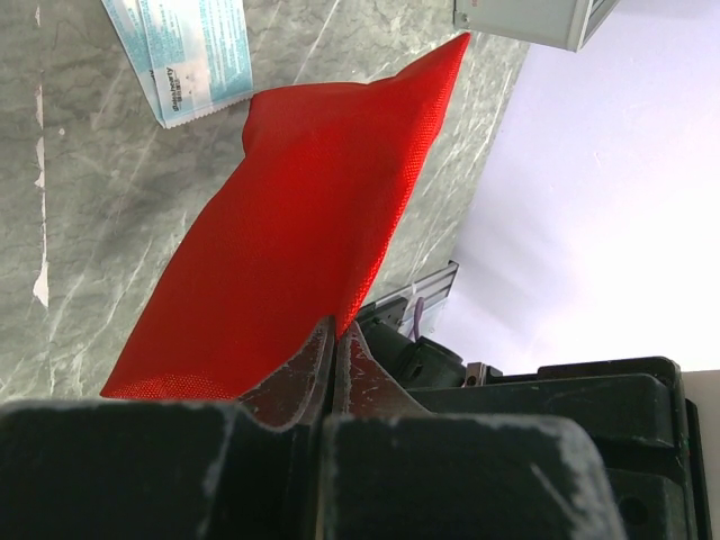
Which one is less deep in the scene, the blue-and-white sachet near (x=186, y=51) or the pouch near (x=293, y=225)?
pouch
For this image, is the spot at pixel (x=140, y=308) less than 200mm away from the camera? (yes/no)
no
the spot at pixel (x=225, y=354) or the spot at pixel (x=556, y=215) nearer to camera
spot at pixel (x=225, y=354)
